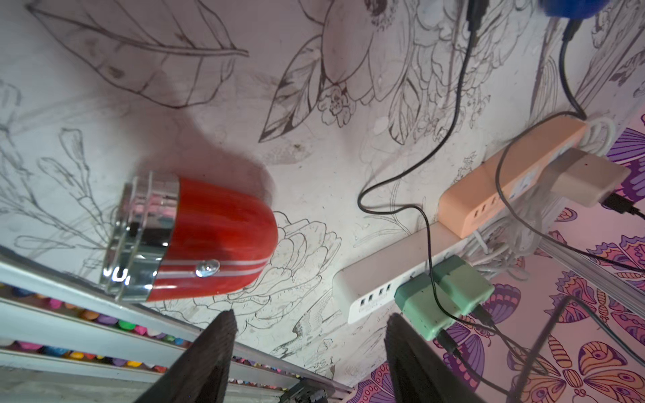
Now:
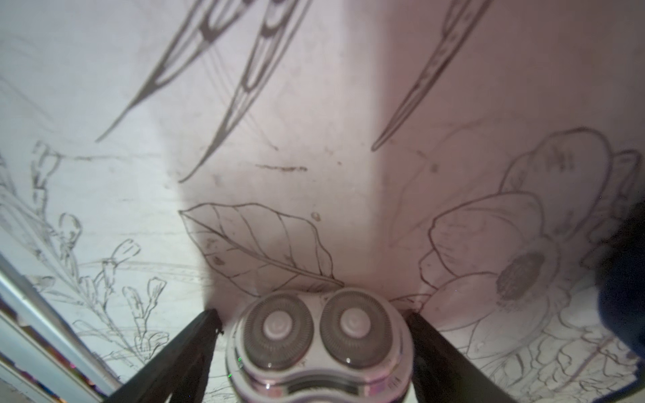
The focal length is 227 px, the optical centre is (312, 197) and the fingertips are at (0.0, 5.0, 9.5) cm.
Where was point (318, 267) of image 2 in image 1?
[215, 39]
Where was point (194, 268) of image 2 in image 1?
[96, 95]
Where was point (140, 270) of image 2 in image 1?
[40, 126]
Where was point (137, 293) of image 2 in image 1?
[57, 161]
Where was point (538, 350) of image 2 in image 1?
[419, 67]
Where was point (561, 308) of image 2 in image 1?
[416, 8]
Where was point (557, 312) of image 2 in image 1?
[415, 14]
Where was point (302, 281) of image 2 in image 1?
[211, 66]
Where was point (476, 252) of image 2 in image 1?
out of view
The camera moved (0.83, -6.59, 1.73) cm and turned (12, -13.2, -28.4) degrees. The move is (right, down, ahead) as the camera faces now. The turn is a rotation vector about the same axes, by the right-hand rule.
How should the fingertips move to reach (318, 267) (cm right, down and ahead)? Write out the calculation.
Match in image 1: (215, 39)
Lens distortion: small
Corrected for the turn = (215, 39) rotated by (-12, 13.2, 28.4) degrees = (340, 93)
Disparity in y = 93 - 267 = -174 px
Pixels from centre = 93 - 197 = -104 px
Depth = (focal length * move down - pixels from centre * move ahead) / disparity = (227 * (-6.59) - (-104) * 1.73) / (-174) = (-1495.93 - (-179.92)) / (-174) = -1316.01 / (-174) = 7.6 cm
Right of the camera = (x - centre x) * depth / focal length = (318 - 312) * 7.6 / 227 = 0.2 cm
Down from the camera = (y - centre y) * depth / focal length = (267 - 197) * 7.6 / 227 = 2.3 cm
From the fingertips = (right, down, depth) - fingertips = (0.2, 2.3, 7.6) - (0.0, 5.0, 9.5) = (0.2, -2.7, -1.9) cm
If I closed now, would that point be between the fingertips? no
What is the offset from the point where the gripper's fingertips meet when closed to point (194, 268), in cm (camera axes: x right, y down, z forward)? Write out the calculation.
Match in image 1: (96, 95)
Lens distortion: small
Corrected for the turn = (96, 95) rotated by (-12, 13.2, 28.4) degrees = (236, 98)
Disparity in y = 98 - 268 = -170 px
Pixels from centre = 98 - 197 = -99 px
Depth = (focal length * move down - pixels from centre * move ahead) / disparity = (227 * (-6.59) - (-99) * 1.73) / (-170) = (-1495.93 - (-171.27)) / (-170) = -1324.66 / (-170) = 7.8 cm
Right of the camera = (x - centre x) * depth / focal length = (194 - 312) * 7.8 / 227 = -4.1 cm
Down from the camera = (y - centre y) * depth / focal length = (268 - 197) * 7.8 / 227 = 2.4 cm
From the fingertips = (right, down, depth) - fingertips = (-4.1, 2.4, 7.8) - (0.0, 5.0, 9.5) = (-4.1, -2.6, -1.7) cm
If I closed now, would that point be between the fingertips? no
